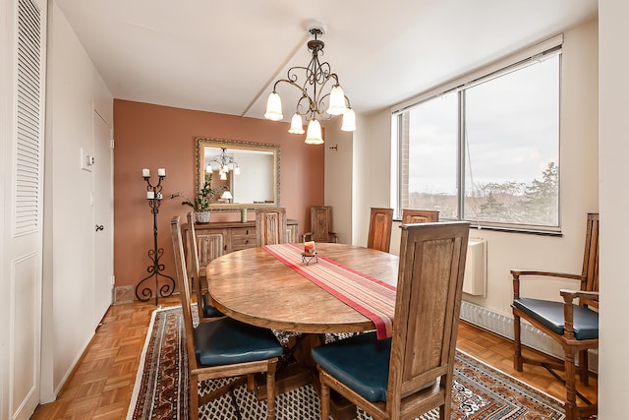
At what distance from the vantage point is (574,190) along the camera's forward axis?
203 centimetres

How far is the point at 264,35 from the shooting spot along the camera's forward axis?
2.11m

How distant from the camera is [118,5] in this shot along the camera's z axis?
1777mm

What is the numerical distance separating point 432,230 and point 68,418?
6.95ft

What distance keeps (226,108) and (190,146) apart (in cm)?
68

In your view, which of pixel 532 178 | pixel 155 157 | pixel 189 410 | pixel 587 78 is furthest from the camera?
pixel 155 157

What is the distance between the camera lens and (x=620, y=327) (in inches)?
47.3

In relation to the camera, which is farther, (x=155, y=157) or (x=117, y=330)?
(x=155, y=157)

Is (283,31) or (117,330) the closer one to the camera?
(283,31)

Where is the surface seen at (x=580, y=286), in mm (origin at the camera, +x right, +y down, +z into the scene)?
(1802, 520, 1924)

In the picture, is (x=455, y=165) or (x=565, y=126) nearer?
(x=565, y=126)

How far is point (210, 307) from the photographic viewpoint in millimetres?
1912

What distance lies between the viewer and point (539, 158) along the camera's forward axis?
7.49ft

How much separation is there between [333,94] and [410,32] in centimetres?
87

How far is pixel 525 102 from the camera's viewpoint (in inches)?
93.4

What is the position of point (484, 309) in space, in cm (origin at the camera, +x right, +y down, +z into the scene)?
(154, 90, 258)

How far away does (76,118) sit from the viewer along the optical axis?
6.72 ft

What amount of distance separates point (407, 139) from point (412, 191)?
2.20 feet

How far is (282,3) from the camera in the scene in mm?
1768

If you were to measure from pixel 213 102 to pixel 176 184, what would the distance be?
1.14 meters

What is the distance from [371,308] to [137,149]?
137 inches

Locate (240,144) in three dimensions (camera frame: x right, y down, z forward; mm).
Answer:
(-1043, -925, 3988)

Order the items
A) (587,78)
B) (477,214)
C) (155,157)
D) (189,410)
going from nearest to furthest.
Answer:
1. (189,410)
2. (587,78)
3. (477,214)
4. (155,157)
